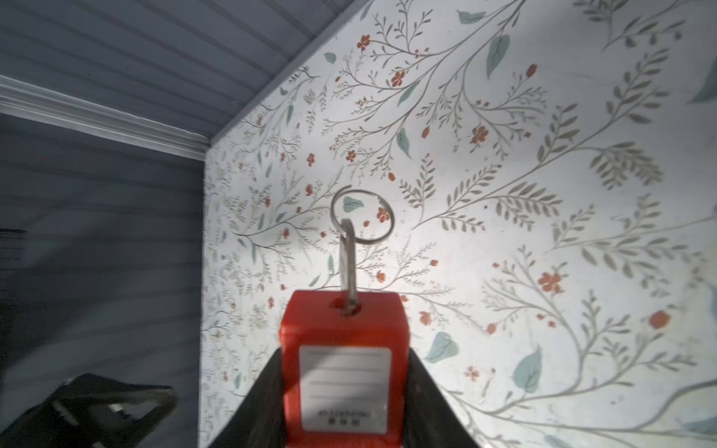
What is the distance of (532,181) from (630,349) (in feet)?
0.346

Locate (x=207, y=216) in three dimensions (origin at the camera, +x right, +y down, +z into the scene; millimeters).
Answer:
(-325, -4, 591)

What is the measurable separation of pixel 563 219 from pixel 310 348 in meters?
0.185

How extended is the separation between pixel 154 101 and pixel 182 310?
43.3 cm

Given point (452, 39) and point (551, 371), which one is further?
point (452, 39)

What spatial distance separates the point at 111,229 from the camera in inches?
20.55

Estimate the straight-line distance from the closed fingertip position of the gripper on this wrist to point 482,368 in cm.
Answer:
15.4

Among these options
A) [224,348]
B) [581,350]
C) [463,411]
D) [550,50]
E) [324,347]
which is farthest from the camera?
[224,348]

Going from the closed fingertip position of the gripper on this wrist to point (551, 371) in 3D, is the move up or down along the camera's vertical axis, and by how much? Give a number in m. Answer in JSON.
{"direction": "down", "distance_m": 0.044}

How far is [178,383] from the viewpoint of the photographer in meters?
0.563

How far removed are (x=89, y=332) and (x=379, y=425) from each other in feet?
2.149

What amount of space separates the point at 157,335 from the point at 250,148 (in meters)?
0.441

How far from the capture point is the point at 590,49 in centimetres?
16.4

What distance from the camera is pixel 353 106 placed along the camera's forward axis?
0.302 metres

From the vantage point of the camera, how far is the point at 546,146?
176 mm

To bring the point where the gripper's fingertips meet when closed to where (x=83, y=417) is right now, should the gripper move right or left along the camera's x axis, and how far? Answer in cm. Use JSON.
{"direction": "left", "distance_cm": 18.3}

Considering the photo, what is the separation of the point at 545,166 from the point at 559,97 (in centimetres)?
4.5

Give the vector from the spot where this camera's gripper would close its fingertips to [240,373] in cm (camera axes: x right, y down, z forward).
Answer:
(-18.1, 20.1, 34.1)

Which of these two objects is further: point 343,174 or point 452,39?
point 343,174

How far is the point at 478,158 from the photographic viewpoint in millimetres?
204

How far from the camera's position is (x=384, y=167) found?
0.874ft

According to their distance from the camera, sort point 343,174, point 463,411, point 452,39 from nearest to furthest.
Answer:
point 463,411 → point 452,39 → point 343,174

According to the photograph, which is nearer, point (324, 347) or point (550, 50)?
point (324, 347)

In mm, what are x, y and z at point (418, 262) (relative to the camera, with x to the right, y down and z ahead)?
(67, 38, 232)

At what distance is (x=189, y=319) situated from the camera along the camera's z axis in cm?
60.0

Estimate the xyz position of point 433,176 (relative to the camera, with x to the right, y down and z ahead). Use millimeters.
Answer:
(80, -36, 229)

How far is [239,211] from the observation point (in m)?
0.480
